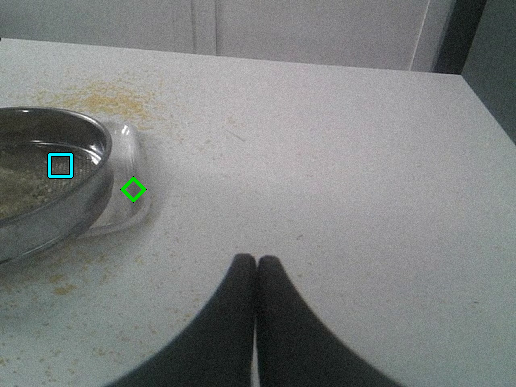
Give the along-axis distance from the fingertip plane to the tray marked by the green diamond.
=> 26.9 centimetres.
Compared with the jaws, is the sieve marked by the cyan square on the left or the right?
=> Left.
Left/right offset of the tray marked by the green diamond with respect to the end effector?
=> Left: 12.0 centimetres.
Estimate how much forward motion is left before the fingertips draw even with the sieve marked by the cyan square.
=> 28.8 centimetres.
